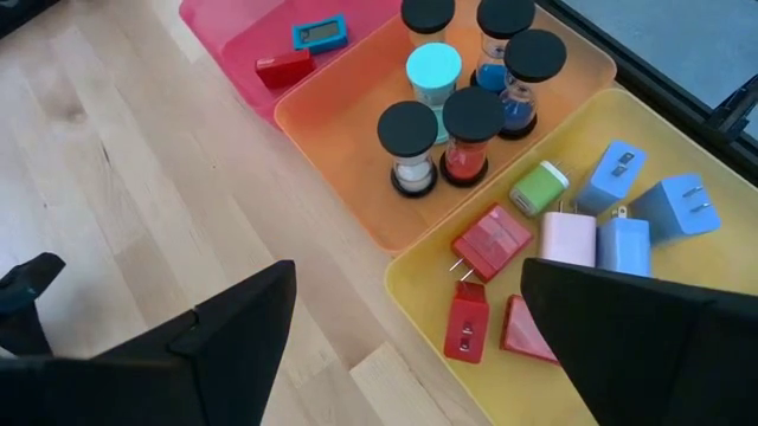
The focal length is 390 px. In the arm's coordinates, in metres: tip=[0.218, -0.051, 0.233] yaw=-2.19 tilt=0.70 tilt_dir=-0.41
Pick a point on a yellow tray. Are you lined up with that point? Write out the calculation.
Yellow tray: at (663, 124)
Where the gripper would land if lowered straight down: (437, 322)
Gap right in the picture ≈ 0.185 m
Gap up in the picture ≈ 0.145 m
Picture right, in the arm's axes = (cos(yaw), sin(yaw)) = (cos(-2.19), sin(-2.19)) = (-0.580, -0.814)
Picture up, in the arm's axes = (-sin(yaw), cos(yaw)) = (0.814, -0.580)
Move = gap right * picture right + gap up * picture up = 0.185 * (-0.580, -0.814) + 0.145 * (0.814, -0.580) = (0.011, -0.235) m
Target = tip + move = (0.218, -0.051) + (0.011, -0.235) = (0.229, -0.286) m
Length of the move = sqrt(0.011^2 + (-0.235)^2) = 0.235 m
Lined up (within 0.02 m)? 0.235 >= 0.02, so no
